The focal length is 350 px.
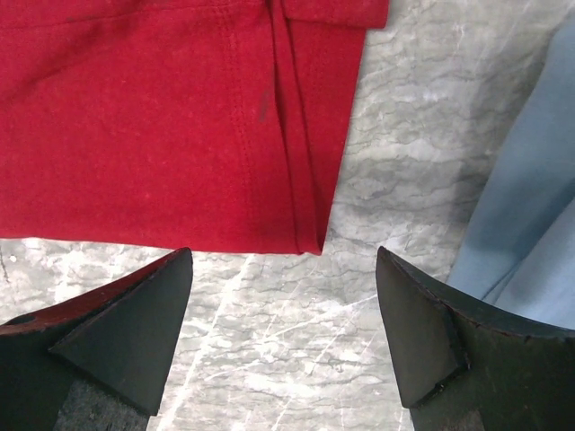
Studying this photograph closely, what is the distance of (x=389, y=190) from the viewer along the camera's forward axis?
19.2cm

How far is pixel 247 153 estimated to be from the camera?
188 millimetres

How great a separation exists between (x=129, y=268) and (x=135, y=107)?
102mm

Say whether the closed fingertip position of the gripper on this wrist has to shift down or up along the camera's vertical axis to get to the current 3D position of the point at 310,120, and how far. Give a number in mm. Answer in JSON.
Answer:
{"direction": "up", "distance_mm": 66}

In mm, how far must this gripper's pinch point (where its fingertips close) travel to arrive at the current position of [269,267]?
69

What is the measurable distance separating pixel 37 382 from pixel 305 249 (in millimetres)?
154

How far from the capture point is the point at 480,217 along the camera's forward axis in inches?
6.88

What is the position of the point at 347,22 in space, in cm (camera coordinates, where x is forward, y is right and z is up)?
(15.7, 2.3, 8.6)

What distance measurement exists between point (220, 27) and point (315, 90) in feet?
0.175

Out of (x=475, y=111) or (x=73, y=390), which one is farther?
(x=475, y=111)

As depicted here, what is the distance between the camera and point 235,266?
218 mm

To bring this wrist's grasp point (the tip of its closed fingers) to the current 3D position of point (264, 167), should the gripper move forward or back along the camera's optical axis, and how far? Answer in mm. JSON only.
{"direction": "forward", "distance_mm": 40}

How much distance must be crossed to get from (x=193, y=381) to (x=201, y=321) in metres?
0.056

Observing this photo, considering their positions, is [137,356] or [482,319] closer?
[482,319]

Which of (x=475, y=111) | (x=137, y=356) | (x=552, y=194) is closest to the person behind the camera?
(x=137, y=356)

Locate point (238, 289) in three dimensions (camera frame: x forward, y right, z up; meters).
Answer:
(0.224, -0.036, -0.048)

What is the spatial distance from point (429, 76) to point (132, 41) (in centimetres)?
14.6

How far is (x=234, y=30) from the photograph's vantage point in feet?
0.542

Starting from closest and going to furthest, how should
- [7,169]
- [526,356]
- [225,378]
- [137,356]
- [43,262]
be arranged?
[526,356]
[137,356]
[7,169]
[43,262]
[225,378]

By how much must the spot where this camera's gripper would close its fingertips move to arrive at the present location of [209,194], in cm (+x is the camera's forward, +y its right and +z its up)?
(4.9, -4.2, 2.9)

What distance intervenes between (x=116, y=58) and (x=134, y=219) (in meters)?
0.088

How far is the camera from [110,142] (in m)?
0.191

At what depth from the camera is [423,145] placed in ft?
0.594

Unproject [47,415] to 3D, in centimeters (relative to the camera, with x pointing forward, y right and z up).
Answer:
(6.7, -4.8, -3.9)

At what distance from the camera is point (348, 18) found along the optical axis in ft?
0.512

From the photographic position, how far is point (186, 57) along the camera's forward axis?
0.172 meters
